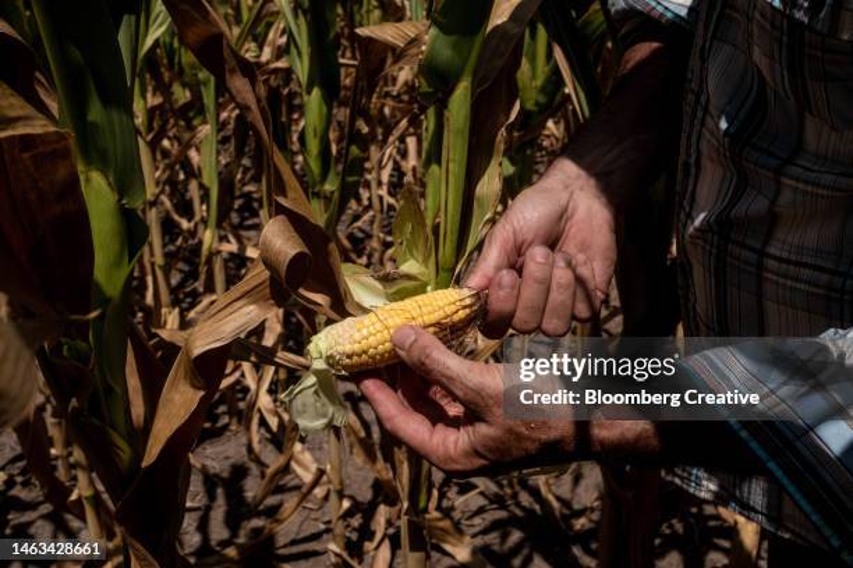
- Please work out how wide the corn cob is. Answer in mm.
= 47
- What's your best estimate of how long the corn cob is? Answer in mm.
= 149
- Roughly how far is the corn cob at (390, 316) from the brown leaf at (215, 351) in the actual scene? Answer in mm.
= 147
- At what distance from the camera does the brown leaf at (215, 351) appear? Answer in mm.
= 1085
